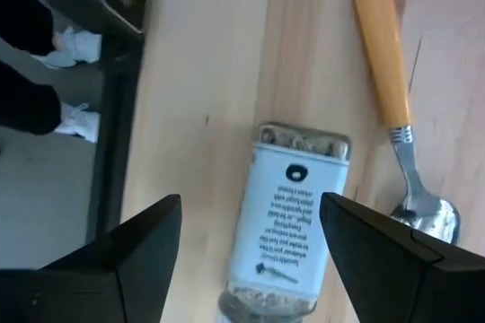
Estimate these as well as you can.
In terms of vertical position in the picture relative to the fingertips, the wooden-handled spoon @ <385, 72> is further up.
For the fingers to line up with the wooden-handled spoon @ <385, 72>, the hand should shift 0.073 meters to the right.
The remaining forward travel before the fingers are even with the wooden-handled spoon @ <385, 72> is 0.066 meters.
